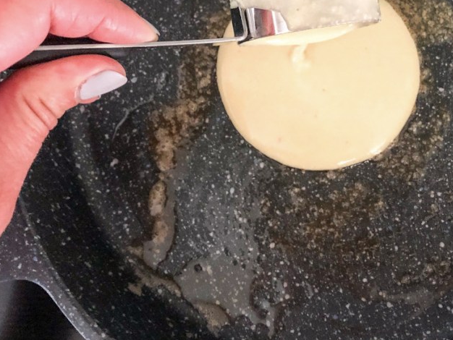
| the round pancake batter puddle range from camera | 13.9 in |
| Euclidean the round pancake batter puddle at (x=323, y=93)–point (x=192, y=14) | 2.9 in |
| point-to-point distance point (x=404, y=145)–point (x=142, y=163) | 4.7 in |
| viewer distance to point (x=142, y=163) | 13.8 in |
